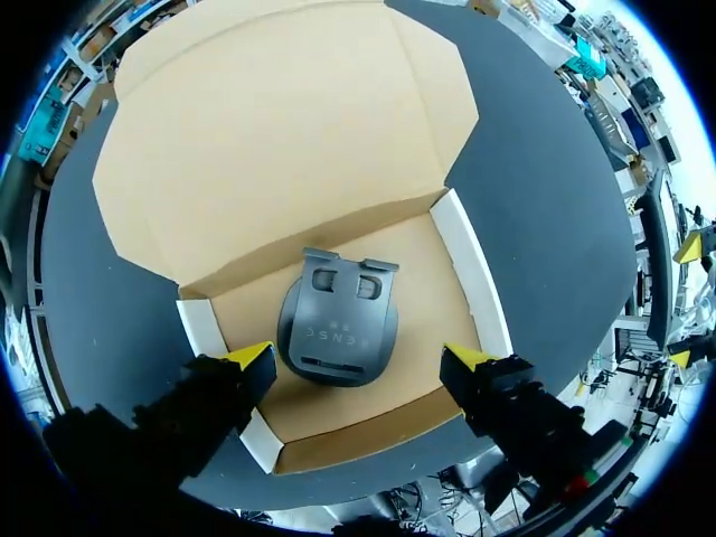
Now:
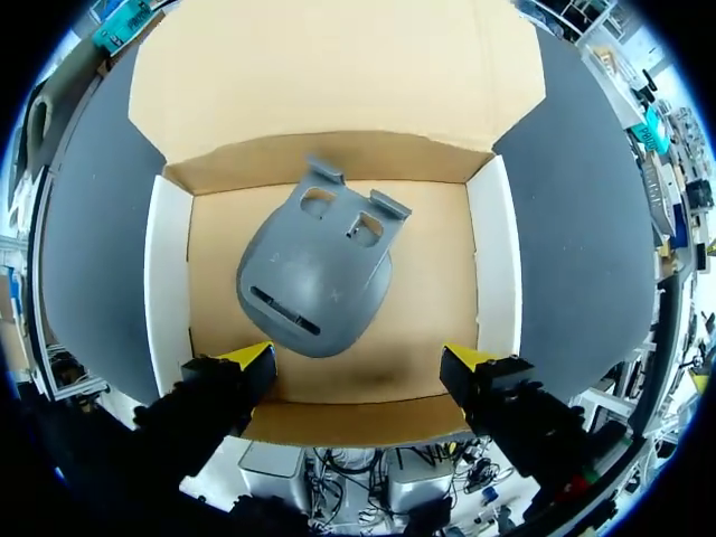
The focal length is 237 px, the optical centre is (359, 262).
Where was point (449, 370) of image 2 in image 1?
on the gripper
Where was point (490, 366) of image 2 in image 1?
on the gripper
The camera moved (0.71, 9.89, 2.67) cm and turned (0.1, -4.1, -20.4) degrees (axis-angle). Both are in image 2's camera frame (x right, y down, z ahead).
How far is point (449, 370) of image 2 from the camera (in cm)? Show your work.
Match in image 1: it moves with the camera, so can't triangulate
Depth ≈ 9.1 cm
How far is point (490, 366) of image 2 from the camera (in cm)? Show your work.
Match in image 1: it moves with the camera, so can't triangulate
Depth ≈ 6.9 cm
